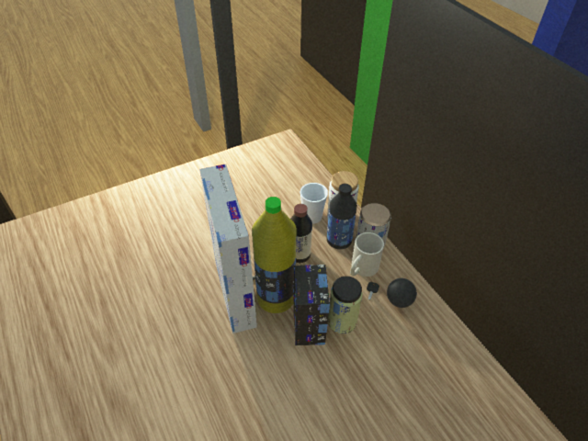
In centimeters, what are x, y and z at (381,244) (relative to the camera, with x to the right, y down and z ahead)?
(20.4, 5.7, 116.2)

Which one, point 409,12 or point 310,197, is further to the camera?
point 409,12

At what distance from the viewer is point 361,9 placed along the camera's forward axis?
8.971 ft

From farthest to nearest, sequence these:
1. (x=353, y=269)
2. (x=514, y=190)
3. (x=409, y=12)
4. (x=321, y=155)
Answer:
(x=321, y=155) → (x=409, y=12) → (x=514, y=190) → (x=353, y=269)

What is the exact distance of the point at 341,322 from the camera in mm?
1048

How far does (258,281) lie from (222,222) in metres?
0.218

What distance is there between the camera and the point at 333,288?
100.7 cm

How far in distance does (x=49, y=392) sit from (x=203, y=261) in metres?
0.425

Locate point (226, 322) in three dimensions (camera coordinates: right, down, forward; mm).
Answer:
(-150, 225, 1105)

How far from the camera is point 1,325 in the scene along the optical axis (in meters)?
1.094

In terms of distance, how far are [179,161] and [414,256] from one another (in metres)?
1.507

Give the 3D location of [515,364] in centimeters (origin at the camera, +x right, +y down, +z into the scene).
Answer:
(68.9, 44.6, 155.0)

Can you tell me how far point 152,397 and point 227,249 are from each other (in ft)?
1.172

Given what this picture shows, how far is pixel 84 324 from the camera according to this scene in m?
1.098

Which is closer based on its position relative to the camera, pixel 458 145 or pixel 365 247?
pixel 365 247

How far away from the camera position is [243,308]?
40.41 inches

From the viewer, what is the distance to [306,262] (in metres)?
1.220

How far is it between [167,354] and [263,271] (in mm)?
273

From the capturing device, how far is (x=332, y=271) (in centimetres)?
120.2

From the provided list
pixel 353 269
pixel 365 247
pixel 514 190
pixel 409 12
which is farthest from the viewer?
pixel 409 12

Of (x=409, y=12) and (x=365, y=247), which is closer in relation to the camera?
(x=365, y=247)

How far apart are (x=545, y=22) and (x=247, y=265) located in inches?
61.98

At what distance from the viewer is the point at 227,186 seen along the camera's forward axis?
95.2cm
